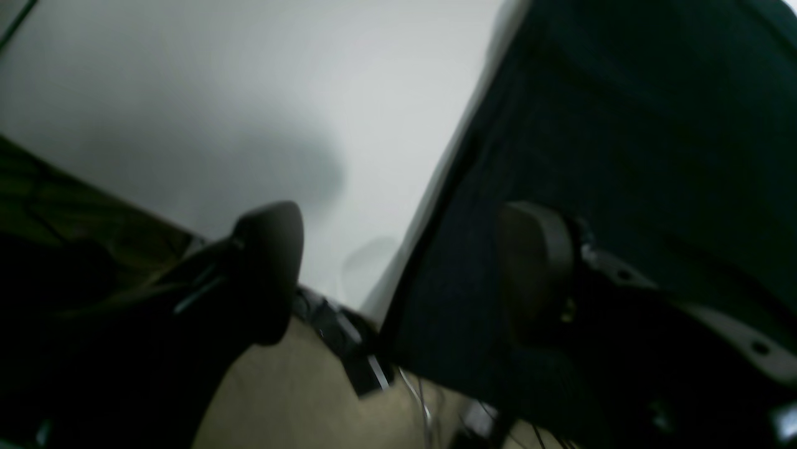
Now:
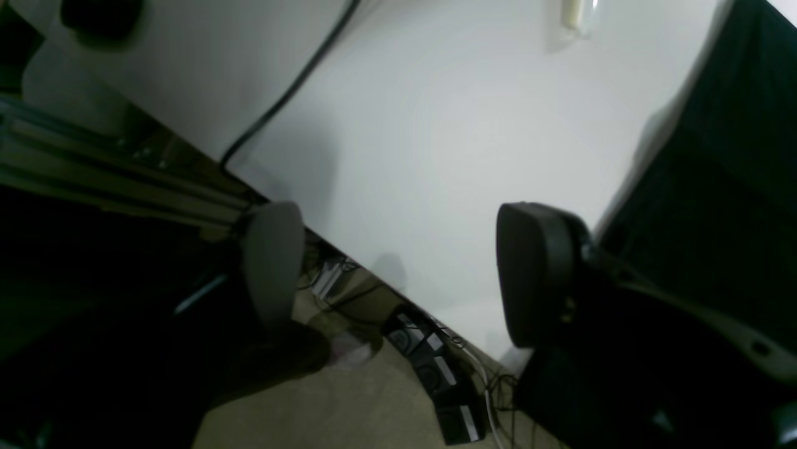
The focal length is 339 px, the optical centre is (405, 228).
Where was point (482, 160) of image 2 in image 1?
[319, 66]
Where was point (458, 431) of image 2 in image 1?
[369, 381]
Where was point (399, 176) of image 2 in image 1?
[213, 93]
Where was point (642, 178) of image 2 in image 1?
[494, 77]
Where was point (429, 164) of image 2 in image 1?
[253, 75]
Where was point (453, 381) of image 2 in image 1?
[358, 338]
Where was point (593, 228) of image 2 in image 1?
[450, 138]
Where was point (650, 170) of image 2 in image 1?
[502, 68]
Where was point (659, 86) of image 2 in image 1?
out of view
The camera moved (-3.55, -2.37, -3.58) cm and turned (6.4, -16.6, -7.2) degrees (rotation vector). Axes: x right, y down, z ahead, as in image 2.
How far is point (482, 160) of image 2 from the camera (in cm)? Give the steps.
In image 1: (319, 66)
Lens distortion: small
Without the rotation = (319, 66) rotated by (-6.4, 16.6, 7.2) degrees = (438, 111)
Shift in y = 111 - 160 = -49 px
Pixels from centre = 111 - 228 = -117 px
Depth = (focal length * move down - pixels from centre * move ahead) / shift = (339 * (-2.37) - (-117) * (-3.58)) / (-49) = (-803.43 - 418.86) / (-49) = -1222.29 / (-49) = 24.9 cm
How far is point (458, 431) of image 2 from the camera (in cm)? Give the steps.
In image 1: (369, 381)
Lens distortion: small
Without the rotation = (369, 381) rotated by (-6.4, 16.6, 7.2) degrees = (446, 430)
Shift in x = 446 - 458 = -12 px
Pixels from centre = 446 - 405 = 41 px
Depth = (focal length * move right - pixels from centre * move ahead) / shift = (339 * (-3.55) - 41 * (-3.58)) / (-12) = (-1203.45 - (-146.78)) / (-12) = -1056.67 / (-12) = 88.1 cm
